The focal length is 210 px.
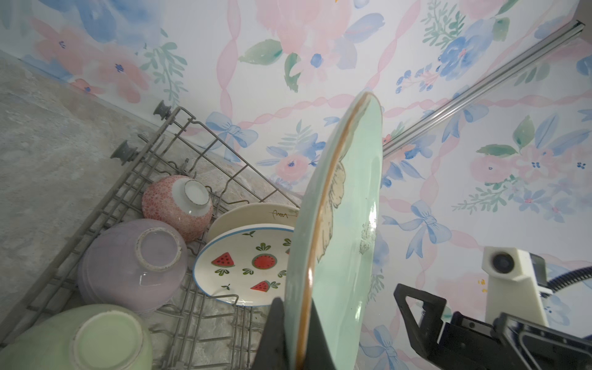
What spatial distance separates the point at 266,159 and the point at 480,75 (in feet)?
2.359

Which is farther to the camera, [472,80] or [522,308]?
[472,80]

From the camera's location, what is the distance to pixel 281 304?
0.287 ft

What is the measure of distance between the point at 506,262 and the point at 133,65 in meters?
0.600

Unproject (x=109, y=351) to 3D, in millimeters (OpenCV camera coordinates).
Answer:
(-146, 122, 166)

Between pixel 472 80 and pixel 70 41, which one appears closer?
pixel 70 41

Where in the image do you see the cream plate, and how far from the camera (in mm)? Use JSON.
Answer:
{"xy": [253, 213], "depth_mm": 315}

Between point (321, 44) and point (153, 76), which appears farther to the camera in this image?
point (321, 44)

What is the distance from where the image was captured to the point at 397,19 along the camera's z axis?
450mm

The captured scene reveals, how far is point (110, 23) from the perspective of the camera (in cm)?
31.5

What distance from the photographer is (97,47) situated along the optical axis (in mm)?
331

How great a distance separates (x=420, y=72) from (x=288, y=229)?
1.950 ft

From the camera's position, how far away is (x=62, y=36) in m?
0.308

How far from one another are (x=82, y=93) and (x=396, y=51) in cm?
65.2

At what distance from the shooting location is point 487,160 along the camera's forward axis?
2.080 feet

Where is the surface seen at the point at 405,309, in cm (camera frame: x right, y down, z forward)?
(13.0, 12.6, 23.4)

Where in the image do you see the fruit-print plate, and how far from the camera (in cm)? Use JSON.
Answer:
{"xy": [247, 262], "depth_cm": 32.5}

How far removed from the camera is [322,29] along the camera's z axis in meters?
0.417

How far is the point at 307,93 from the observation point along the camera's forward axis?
1.726 ft
